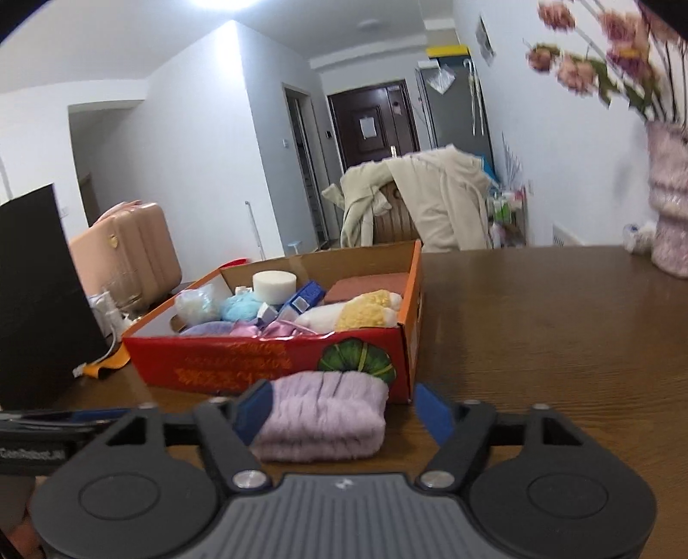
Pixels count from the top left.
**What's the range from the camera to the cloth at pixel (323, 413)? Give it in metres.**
Approx. 0.193 m.

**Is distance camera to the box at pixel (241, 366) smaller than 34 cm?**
Yes.

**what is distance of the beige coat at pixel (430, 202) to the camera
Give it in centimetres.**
Approx. 97.2 cm.

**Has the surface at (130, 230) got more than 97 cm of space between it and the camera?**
No.

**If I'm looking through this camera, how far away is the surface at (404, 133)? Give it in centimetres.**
Approx. 398.3 cm.

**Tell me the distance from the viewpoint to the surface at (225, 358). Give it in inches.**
Approx. 10.1 in.

